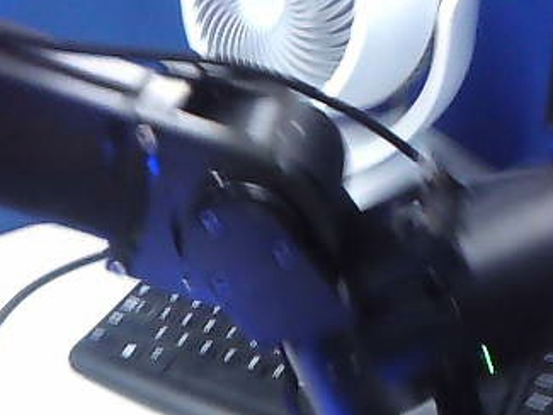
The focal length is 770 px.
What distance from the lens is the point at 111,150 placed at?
9.18 inches

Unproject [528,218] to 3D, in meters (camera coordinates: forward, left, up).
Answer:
(0.228, -0.075, -0.003)

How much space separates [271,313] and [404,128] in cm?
48.0

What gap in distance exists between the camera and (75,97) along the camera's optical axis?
9.01 inches

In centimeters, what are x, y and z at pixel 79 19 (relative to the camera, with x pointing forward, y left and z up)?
(73.8, 18.2, 17.3)

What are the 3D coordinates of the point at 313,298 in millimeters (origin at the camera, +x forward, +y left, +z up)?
(235, -11, -28)

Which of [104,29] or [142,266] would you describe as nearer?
[142,266]

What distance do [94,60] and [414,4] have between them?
422 mm

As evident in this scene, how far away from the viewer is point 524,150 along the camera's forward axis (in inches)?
30.01

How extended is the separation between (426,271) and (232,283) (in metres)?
0.060

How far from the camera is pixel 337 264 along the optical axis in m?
0.238

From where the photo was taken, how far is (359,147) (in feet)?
2.395

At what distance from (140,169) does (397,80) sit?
0.467 meters

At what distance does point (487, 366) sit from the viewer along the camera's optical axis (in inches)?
9.50

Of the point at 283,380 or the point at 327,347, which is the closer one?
the point at 327,347

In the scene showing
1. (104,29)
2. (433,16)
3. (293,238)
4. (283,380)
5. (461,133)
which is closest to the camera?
(293,238)

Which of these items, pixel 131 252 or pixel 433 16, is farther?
pixel 433 16

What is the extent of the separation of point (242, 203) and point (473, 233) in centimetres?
7.1

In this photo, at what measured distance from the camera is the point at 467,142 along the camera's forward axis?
2.780 ft

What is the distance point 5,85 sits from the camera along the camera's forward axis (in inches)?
9.04

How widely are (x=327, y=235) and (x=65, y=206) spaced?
83 millimetres

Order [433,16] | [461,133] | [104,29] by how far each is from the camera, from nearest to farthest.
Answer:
[433,16] < [104,29] < [461,133]

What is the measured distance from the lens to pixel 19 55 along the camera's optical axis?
0.789ft
